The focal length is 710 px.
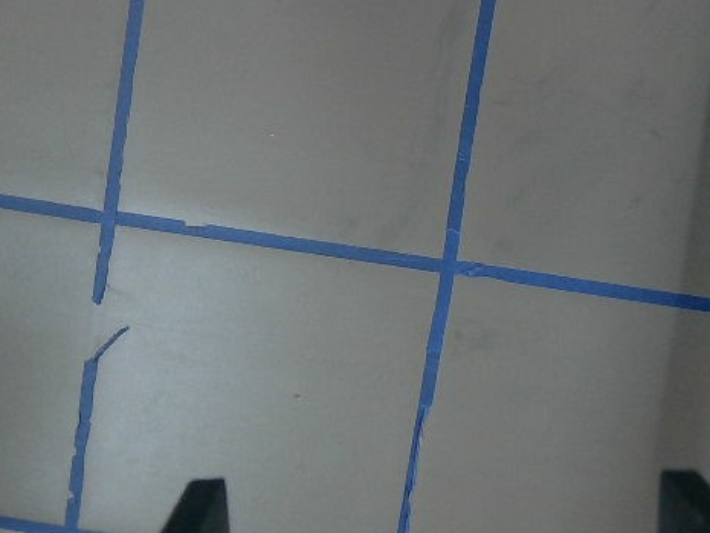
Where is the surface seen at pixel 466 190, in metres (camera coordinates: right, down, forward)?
(0.080, -0.055, 0.499)

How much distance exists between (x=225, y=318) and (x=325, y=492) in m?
0.149

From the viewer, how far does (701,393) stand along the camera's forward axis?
1.657 ft

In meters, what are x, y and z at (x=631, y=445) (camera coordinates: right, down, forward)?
(0.202, 0.131, 0.514)

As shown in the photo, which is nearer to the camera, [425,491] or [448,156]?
[448,156]

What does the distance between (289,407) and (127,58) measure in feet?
0.907

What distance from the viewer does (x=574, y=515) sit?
1.717 ft

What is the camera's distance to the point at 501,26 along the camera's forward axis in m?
0.483

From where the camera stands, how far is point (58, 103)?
51.1 cm

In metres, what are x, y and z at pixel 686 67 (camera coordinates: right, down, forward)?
(0.232, -0.139, 0.477)

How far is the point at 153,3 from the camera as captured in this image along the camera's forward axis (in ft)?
1.632

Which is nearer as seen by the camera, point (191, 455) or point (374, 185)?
point (374, 185)

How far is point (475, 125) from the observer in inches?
19.39

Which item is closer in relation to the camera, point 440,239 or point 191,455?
point 440,239

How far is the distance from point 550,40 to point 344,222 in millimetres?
194

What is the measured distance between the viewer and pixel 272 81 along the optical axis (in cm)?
49.9

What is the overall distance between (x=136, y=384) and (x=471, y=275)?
25.8 centimetres

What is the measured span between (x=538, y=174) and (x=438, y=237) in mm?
83

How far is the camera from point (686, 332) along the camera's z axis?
0.500 meters

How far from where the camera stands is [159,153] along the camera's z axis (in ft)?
1.676

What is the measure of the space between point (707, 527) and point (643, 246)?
0.403 meters
